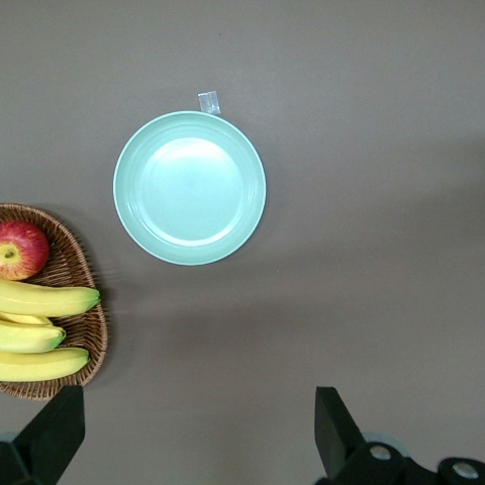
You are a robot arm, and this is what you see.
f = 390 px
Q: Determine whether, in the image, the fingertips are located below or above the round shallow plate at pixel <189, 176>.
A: In the image, the fingertips are below the round shallow plate at pixel <189, 176>.
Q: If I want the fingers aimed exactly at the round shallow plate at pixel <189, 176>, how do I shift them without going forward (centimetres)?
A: Approximately 3.8 cm to the left and 12.4 cm up.
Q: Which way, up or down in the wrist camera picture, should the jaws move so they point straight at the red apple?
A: The answer is up.
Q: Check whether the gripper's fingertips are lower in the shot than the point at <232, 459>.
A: No.
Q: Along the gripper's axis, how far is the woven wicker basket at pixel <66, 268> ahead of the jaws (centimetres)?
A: Roughly 37.7 cm.
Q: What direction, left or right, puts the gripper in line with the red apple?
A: Left!
